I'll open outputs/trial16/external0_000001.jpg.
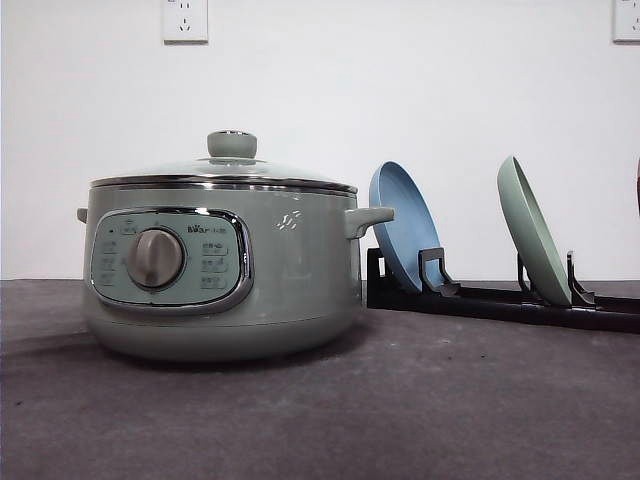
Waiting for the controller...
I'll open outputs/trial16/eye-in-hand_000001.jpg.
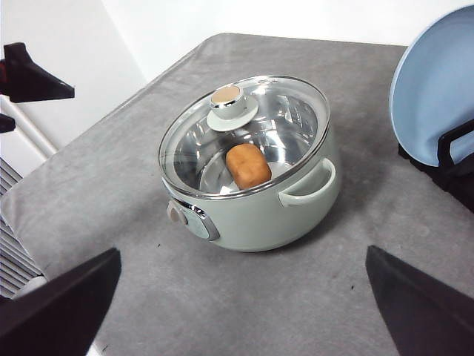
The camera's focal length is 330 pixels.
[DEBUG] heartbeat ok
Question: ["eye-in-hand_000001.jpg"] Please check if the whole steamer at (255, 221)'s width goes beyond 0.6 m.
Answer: No

